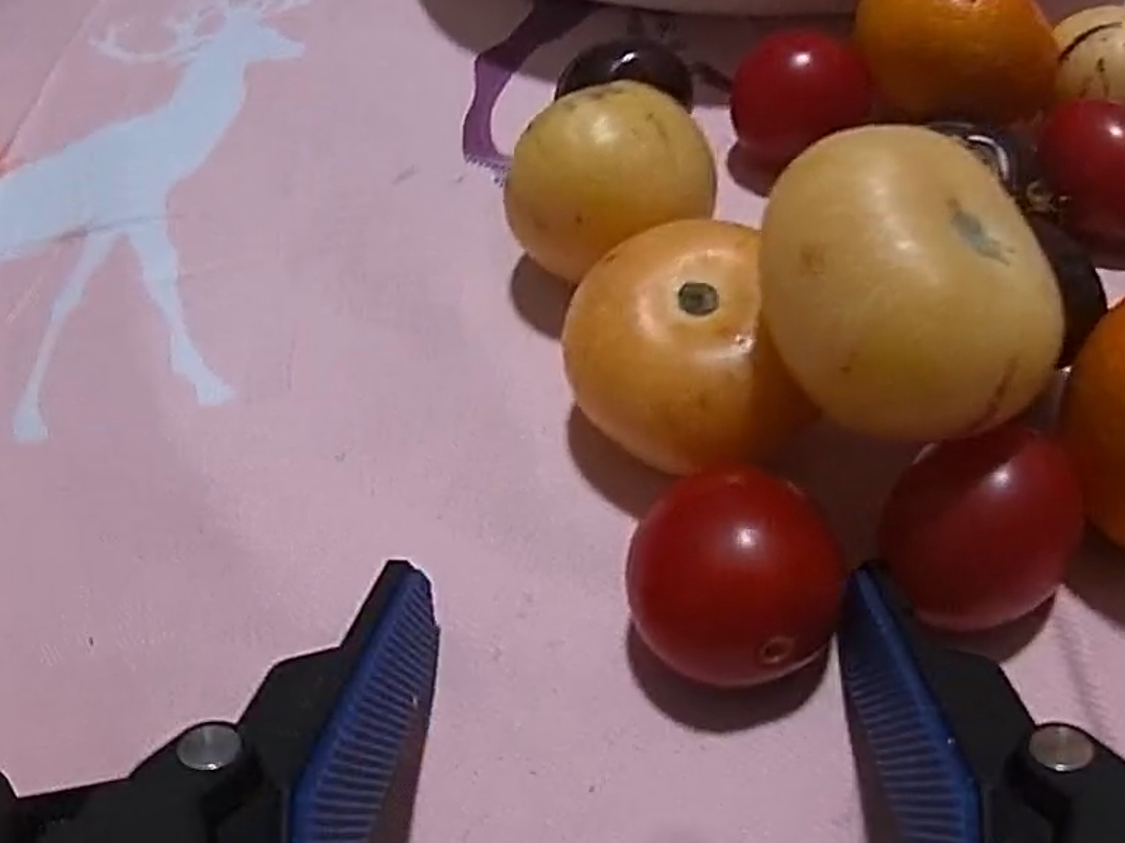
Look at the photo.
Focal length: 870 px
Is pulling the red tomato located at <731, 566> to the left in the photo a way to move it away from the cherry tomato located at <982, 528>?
Yes
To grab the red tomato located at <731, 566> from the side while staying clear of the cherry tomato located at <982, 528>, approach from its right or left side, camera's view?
Left
